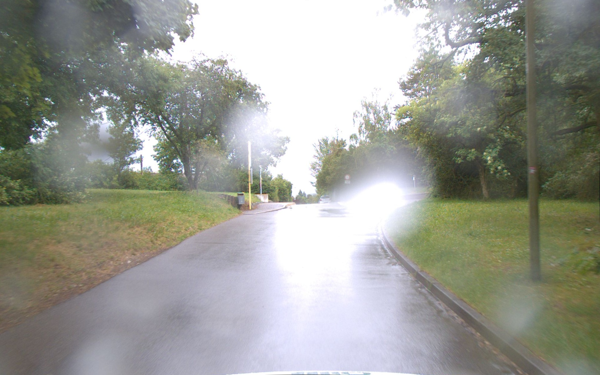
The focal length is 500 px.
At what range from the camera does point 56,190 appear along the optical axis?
17.8 meters

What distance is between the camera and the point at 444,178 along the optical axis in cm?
2437

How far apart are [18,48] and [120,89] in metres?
11.4

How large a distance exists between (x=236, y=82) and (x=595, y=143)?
16296 mm

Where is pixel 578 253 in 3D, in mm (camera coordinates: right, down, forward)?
(2822, 683, 5204)

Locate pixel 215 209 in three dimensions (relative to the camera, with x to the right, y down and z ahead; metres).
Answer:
(-3.51, 0.95, 19.79)

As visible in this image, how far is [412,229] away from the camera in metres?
12.4

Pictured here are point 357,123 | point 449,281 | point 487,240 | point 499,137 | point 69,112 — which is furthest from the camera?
point 357,123

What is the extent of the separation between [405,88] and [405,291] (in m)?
46.1

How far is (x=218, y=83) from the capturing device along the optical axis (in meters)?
24.8

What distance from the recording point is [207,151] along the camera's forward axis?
24.0 m

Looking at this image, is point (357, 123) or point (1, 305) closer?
point (1, 305)

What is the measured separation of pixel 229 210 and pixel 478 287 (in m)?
15.9

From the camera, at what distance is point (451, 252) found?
8562 millimetres

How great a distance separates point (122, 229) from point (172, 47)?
14.7 ft

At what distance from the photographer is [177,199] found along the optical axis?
65.4ft

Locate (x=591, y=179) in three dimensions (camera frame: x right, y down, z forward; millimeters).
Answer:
(11287, -191, 19908)

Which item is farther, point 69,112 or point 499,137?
point 499,137

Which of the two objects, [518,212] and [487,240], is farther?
[518,212]

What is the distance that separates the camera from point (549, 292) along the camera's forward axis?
5618mm

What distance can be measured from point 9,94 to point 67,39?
9.19 metres

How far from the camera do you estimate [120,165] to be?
143 feet

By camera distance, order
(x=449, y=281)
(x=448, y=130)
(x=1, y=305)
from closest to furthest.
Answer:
(x=1, y=305) < (x=449, y=281) < (x=448, y=130)
